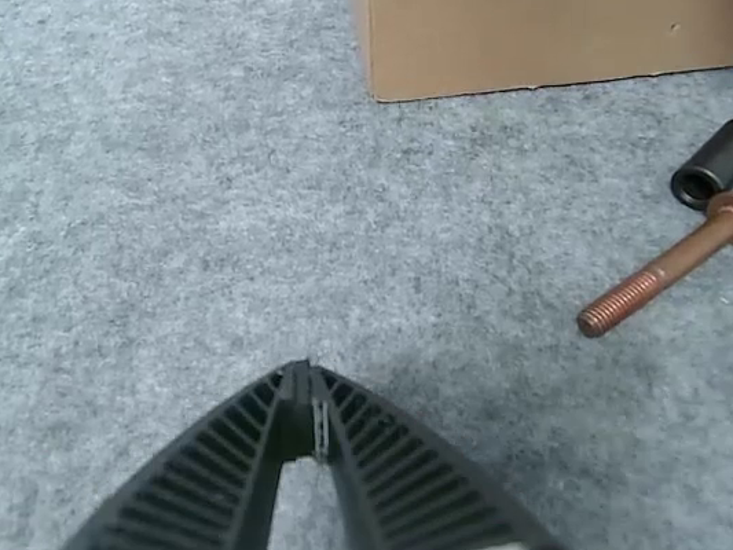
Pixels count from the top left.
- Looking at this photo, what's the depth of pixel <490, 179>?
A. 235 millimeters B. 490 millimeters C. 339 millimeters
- A
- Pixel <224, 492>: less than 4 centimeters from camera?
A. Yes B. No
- B
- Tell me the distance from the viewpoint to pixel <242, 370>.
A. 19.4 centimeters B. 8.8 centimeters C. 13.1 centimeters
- A
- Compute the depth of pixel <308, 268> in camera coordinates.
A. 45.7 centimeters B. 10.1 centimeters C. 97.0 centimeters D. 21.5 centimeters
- D
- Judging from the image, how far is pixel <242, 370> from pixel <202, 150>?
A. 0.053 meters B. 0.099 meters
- B
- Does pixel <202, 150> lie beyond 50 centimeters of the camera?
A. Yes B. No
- B
